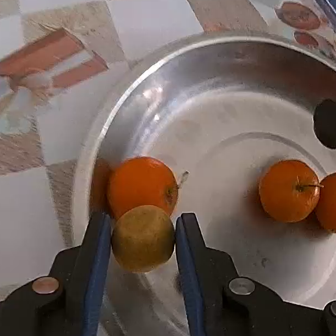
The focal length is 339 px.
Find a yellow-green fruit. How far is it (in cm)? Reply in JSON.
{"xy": [144, 239], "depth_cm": 11.6}
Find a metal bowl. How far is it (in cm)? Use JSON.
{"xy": [242, 54], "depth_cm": 21.3}
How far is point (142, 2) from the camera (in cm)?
25.3
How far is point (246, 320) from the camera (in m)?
0.066
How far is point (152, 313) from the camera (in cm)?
15.3
